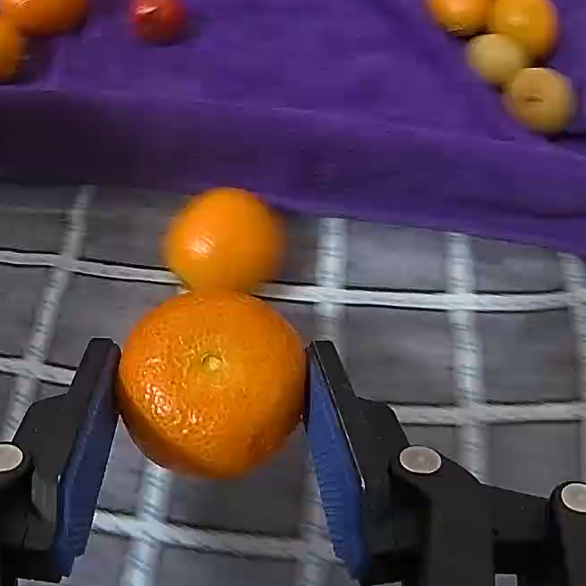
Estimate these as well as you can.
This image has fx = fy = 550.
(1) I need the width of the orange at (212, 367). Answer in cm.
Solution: 3.7 cm
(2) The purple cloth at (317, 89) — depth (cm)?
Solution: 20.7 cm
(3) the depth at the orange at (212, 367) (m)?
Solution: 0.100 m
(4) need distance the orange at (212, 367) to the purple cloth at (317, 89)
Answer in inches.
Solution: 5.4 in
